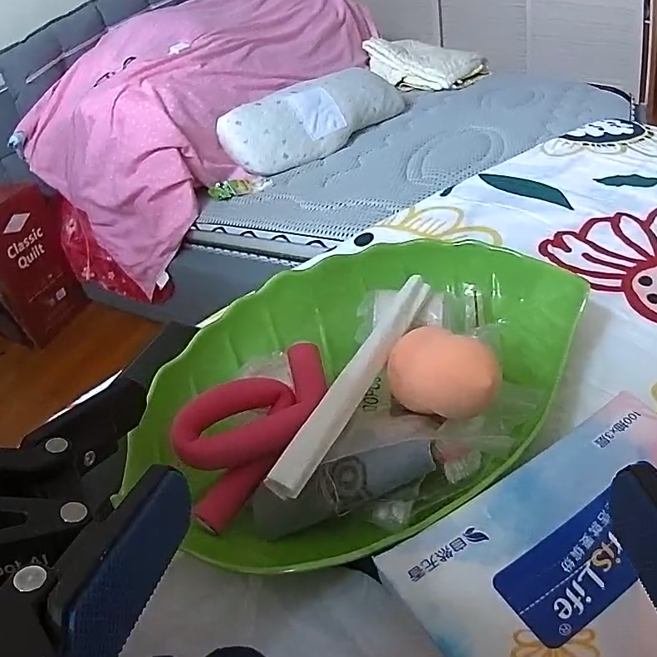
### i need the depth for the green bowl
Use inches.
11 in

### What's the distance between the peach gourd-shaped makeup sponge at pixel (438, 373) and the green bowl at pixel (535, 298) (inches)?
4 in

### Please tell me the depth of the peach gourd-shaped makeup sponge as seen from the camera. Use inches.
8 in

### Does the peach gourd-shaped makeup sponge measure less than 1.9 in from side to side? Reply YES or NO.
YES

